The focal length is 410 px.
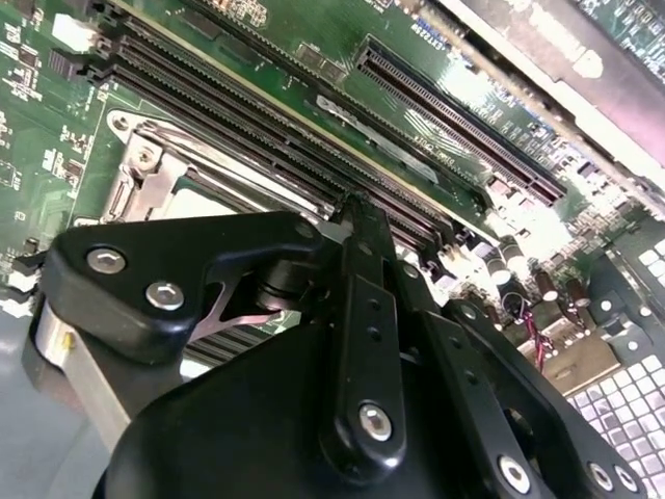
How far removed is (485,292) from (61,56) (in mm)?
185

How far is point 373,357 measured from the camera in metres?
0.08

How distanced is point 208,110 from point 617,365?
0.19m

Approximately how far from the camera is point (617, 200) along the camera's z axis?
162 mm

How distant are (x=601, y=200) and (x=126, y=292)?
17.1 cm

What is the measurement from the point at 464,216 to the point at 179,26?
0.11 m

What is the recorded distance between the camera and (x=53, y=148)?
156mm

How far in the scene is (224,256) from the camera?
92mm

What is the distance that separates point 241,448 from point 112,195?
0.447 feet

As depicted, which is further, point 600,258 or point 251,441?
point 600,258

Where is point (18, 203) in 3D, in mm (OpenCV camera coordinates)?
(-132, -18, 172)

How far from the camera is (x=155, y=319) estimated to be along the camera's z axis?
6.9 centimetres

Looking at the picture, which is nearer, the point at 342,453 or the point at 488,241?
the point at 342,453

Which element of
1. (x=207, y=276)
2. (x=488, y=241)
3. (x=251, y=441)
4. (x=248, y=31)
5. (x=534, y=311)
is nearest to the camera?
(x=251, y=441)

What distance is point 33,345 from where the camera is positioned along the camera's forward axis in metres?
0.08

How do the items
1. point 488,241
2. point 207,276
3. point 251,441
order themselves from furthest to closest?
1. point 488,241
2. point 207,276
3. point 251,441

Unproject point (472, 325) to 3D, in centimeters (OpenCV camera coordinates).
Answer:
(3.9, 2.2, 11.4)

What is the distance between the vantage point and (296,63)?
0.13 meters

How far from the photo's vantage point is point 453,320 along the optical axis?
0.379 feet

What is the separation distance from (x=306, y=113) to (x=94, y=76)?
66 millimetres

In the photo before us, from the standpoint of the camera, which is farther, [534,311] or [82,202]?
[534,311]

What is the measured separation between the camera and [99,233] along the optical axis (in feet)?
0.26

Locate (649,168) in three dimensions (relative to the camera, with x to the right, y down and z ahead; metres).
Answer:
(0.059, -0.014, 0.076)
